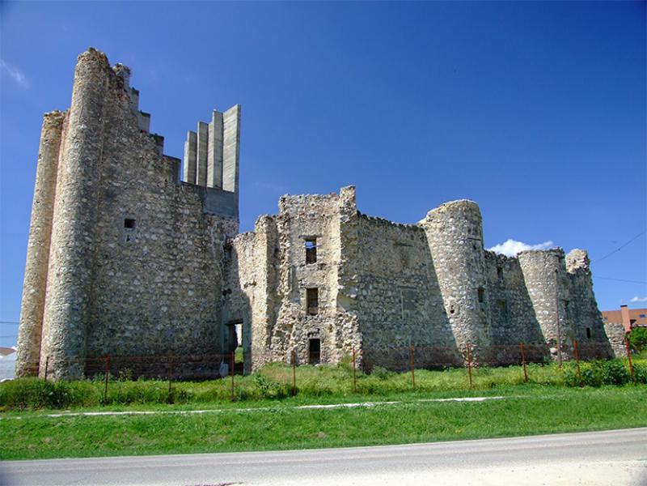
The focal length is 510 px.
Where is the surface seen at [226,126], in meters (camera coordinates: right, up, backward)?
(-6.21, 7.46, -32.94)

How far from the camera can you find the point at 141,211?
87.4ft

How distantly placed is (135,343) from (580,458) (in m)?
21.0

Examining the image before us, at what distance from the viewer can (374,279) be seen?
26.5 m

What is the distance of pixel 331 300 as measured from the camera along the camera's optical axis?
2523 centimetres

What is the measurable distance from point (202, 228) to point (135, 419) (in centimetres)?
1529

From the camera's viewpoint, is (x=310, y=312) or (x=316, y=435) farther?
(x=310, y=312)

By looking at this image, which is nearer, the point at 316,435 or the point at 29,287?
the point at 316,435

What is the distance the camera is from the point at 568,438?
12.0 meters

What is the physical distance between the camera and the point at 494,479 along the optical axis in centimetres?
811

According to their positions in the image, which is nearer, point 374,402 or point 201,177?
point 374,402

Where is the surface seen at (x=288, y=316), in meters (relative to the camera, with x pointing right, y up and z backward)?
(-1.74, -3.63, -25.42)

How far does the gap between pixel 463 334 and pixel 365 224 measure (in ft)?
26.8

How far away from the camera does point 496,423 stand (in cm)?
1410

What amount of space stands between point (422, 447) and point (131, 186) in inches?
814

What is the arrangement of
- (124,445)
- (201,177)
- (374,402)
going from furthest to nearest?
1. (201,177)
2. (374,402)
3. (124,445)

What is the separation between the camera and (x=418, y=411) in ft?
49.1

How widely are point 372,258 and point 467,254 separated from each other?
610 cm

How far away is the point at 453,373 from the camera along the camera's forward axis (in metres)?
24.2

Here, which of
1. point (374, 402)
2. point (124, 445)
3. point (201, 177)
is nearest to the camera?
point (124, 445)

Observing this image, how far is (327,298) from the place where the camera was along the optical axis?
25391mm

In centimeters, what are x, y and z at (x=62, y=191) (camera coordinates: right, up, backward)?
(-1230, 242, -2417)

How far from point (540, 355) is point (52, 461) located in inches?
1191
